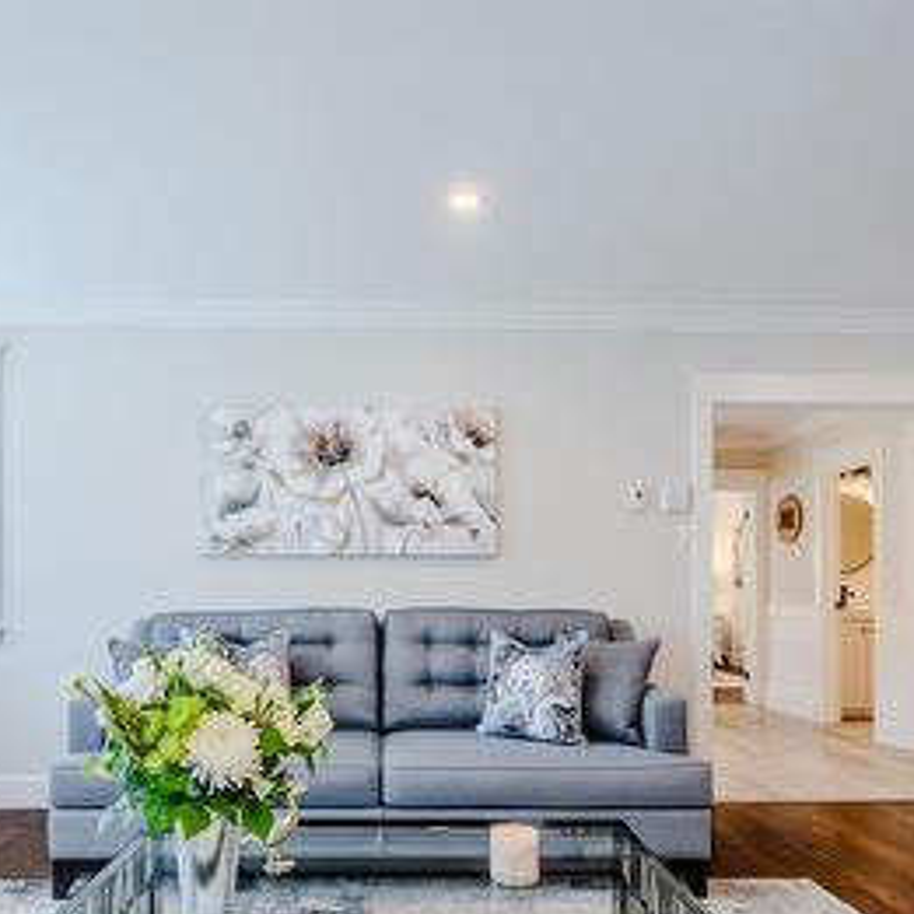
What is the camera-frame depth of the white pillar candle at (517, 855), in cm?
215.4
